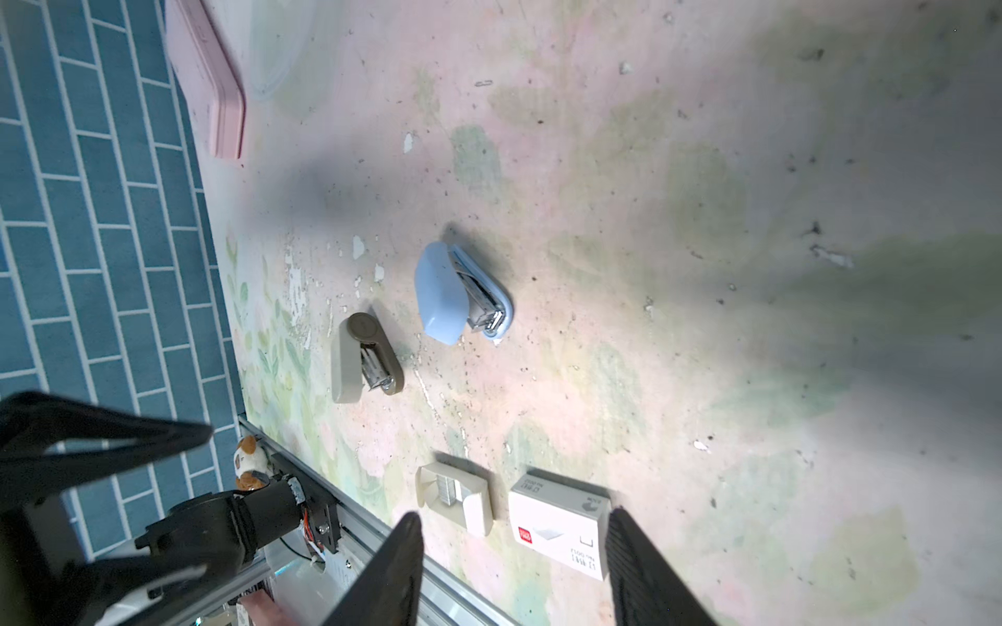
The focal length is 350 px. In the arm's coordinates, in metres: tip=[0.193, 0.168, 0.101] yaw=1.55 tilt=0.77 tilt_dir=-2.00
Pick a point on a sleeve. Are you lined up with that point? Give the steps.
Sleeve: pixel (558, 535)
Spot straight below the gripper: (638, 416)
Offset right in the picture: about -0.031 m
Offset up in the picture: about -0.065 m
Picture right, in the arm's axes = (cos(yaw), sin(yaw)) = (cos(1.55), sin(1.55)) = (0.021, 1.000)
Picture up, in the arm's axes = (-sin(yaw), cos(yaw)) = (-1.000, 0.021)
Move = offset right * picture right + offset up * picture up = -0.031 * (0.021, 1.000) + (-0.065) * (-1.000, 0.021) = (0.064, -0.032) m
Target = tip + move = (0.193, 0.168) + (0.064, -0.032) = (0.257, 0.136) m
Distance to move = sqrt(0.064^2 + (-0.032)^2) = 0.072 m
Lined up (within 0.02 m)? 0.072 >= 0.02, so no
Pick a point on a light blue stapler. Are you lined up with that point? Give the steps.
Light blue stapler: pixel (461, 292)
Spot straight below the gripper: (638, 416)
Offset right in the picture: about -0.080 m
Offset up in the picture: about 0.050 m
Picture right, in the arm's axes = (cos(yaw), sin(yaw)) = (cos(1.55), sin(1.55)) = (0.021, 1.000)
Picture up, in the arm's axes = (-sin(yaw), cos(yaw)) = (-1.000, 0.021)
Move = offset right * picture right + offset up * picture up = -0.080 * (0.021, 1.000) + 0.050 * (-1.000, 0.021) = (-0.052, -0.079) m
Target = tip + move = (0.193, 0.168) + (-0.052, -0.079) = (0.141, 0.089) m
Distance to move = sqrt((-0.052)^2 + (-0.079)^2) = 0.095 m
Lined up (within 0.02 m)? 0.095 >= 0.02, so no
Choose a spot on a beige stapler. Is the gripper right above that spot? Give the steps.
Beige stapler: pixel (364, 359)
Spot straight below the gripper: (638, 416)
Offset right in the picture: about -0.205 m
Offset up in the picture: about -0.007 m (measured parallel to the ground, though from here the point appears above the landing spot)
Picture right, in the arm's axes = (cos(yaw), sin(yaw)) = (cos(1.55), sin(1.55)) = (0.021, 1.000)
Picture up, in the arm's axes = (-sin(yaw), cos(yaw)) = (-1.000, 0.021)
Move = offset right * picture right + offset up * picture up = -0.205 * (0.021, 1.000) + (-0.007) * (-1.000, 0.021) = (0.003, -0.205) m
Target = tip + move = (0.193, 0.168) + (0.003, -0.205) = (0.196, -0.037) m
Distance to move = sqrt(0.003^2 + (-0.205)^2) = 0.205 m
Lined up (within 0.02 m)? 0.205 >= 0.02, so no
